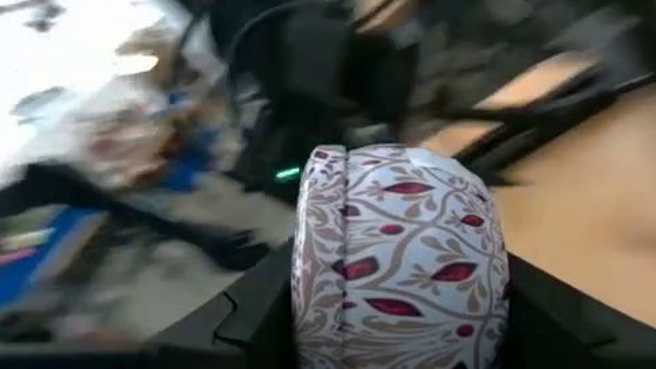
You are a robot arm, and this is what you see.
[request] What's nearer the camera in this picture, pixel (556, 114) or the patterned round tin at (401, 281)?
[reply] the patterned round tin at (401, 281)
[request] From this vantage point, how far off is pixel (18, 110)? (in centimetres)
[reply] 360.4 cm
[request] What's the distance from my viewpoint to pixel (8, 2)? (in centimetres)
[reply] 333.6 cm
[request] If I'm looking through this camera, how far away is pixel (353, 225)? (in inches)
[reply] 3.1 in
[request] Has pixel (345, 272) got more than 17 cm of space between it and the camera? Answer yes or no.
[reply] no
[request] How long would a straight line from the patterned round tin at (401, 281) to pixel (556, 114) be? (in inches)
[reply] 20.1 in
